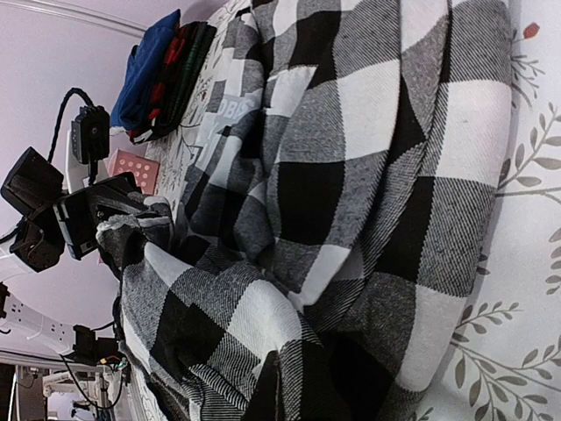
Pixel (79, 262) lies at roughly 70.6cm from the camera.
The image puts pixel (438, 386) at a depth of 8.5cm.
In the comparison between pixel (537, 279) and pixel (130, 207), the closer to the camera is pixel (537, 279).
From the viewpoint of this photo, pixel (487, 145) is 7.9cm away.
